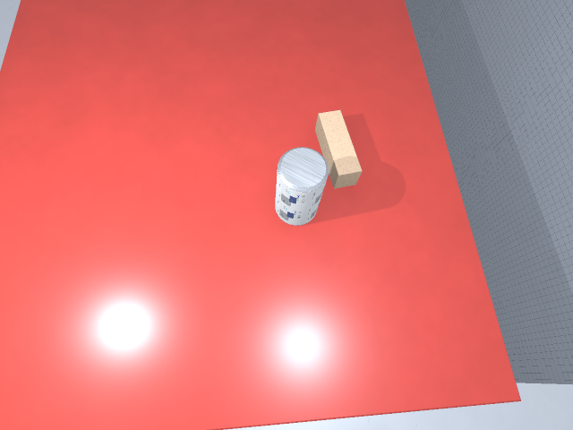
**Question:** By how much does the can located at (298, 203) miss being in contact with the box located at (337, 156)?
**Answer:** around 3.7 cm

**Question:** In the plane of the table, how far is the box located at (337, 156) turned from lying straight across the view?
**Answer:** around 77 deg

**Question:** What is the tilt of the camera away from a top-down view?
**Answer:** around 24 deg

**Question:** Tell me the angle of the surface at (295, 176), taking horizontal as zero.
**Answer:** around 0 deg

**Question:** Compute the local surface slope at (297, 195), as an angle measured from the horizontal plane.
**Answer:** around 90 deg

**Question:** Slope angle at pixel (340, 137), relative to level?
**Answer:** around 0 deg

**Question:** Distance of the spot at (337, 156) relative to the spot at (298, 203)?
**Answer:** around 12.3 cm

